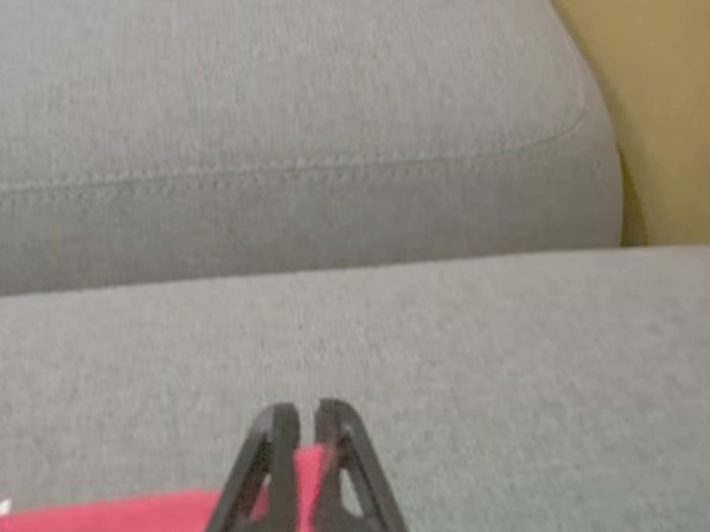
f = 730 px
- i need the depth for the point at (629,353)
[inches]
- Maybe 9.3 inches.
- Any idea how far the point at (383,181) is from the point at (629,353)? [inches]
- They're about 6.6 inches apart.
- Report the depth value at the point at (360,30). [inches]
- Close to 16.2 inches.
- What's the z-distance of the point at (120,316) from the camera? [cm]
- Depth: 25.1 centimetres.
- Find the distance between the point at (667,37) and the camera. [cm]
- 41.3 centimetres from the camera.
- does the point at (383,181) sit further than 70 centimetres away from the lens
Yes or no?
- No.
